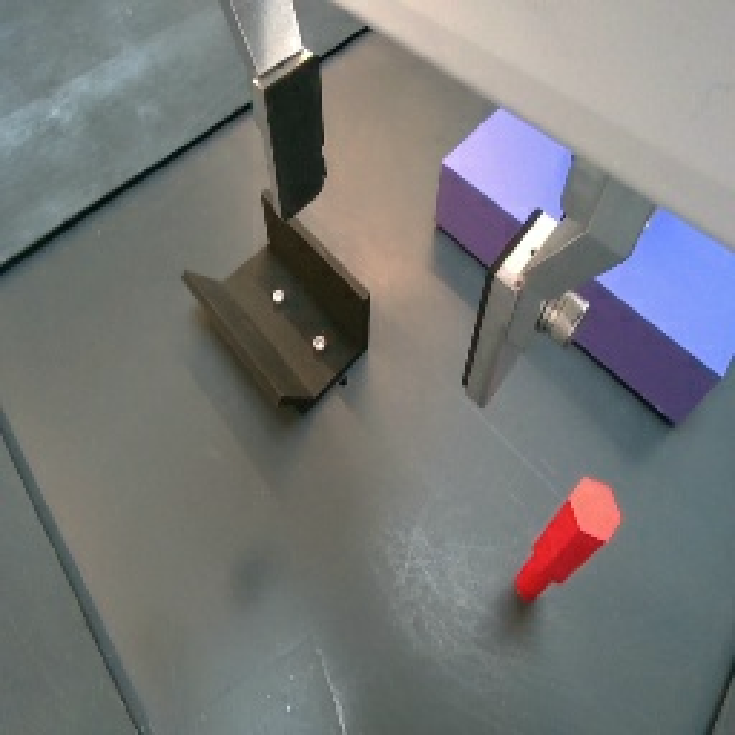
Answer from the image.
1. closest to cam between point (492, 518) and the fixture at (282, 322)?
Point (492, 518)
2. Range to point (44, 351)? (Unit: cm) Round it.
36 cm
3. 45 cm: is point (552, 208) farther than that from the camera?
No
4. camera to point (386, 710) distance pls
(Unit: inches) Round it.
10 in
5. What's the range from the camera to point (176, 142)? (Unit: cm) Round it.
46 cm
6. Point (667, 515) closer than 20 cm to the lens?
No
